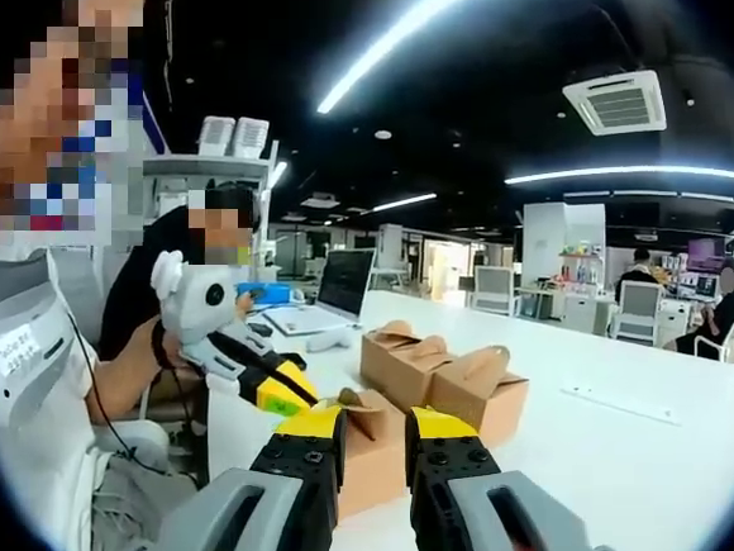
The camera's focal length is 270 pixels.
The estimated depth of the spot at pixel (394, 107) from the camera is 261 centimetres.
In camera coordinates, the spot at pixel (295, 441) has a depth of 8 centimetres.
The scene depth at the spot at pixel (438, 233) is 555 centimetres.
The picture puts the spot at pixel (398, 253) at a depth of 556 centimetres.
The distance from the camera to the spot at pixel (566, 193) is 402 centimetres.
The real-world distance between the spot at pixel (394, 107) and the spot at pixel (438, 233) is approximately 336 centimetres.
